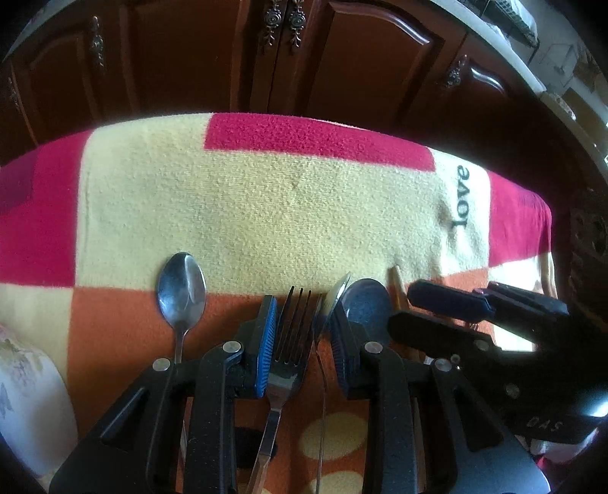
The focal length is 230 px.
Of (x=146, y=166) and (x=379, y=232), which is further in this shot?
(x=379, y=232)

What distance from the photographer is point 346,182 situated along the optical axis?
0.454ft

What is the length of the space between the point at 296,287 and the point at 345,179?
0.233 feet

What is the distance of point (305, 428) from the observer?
0.098m

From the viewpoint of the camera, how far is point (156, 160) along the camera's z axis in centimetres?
11.1

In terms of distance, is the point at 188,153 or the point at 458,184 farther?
the point at 458,184

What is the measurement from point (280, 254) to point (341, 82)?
47.8cm

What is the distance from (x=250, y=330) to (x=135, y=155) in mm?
120

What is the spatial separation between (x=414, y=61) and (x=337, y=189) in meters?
0.499

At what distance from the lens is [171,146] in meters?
0.112

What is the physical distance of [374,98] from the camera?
455 millimetres

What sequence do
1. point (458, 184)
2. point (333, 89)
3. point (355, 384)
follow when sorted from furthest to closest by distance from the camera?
point (333, 89) > point (458, 184) > point (355, 384)

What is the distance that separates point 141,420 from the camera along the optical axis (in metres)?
0.041

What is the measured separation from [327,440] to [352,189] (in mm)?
149

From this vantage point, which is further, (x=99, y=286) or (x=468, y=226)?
(x=468, y=226)

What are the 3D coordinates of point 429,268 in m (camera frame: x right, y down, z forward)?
(0.096, 0.014, 0.156)

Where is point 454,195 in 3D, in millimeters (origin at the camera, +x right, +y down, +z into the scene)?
(125, -43, 158)

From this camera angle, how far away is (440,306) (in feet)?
0.400

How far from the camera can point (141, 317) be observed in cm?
10.7

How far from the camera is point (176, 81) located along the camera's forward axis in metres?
0.358

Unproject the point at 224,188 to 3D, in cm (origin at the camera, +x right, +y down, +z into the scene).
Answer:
(-4.2, -3.4, 12.3)

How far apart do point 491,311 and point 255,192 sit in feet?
0.508

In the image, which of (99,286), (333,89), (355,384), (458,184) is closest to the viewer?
(355,384)
